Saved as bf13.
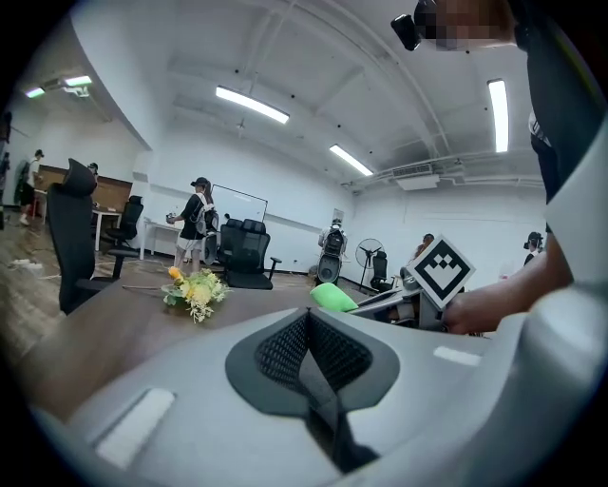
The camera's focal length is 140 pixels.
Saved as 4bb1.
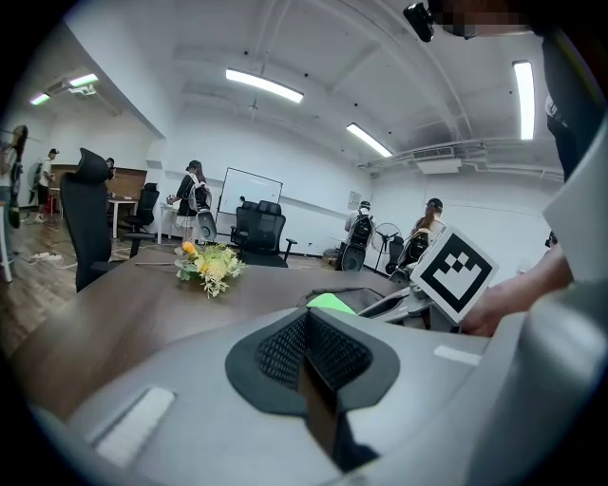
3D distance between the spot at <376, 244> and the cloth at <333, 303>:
142.5 inches
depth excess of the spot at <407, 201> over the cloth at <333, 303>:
121.8 inches
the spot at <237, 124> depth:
97.4 inches
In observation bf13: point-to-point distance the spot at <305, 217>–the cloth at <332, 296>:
145.7 inches
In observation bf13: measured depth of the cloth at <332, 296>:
8.9 inches
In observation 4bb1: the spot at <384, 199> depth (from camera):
157.2 inches
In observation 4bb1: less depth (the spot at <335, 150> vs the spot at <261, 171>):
The spot at <261, 171>
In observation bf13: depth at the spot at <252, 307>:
17.3 inches
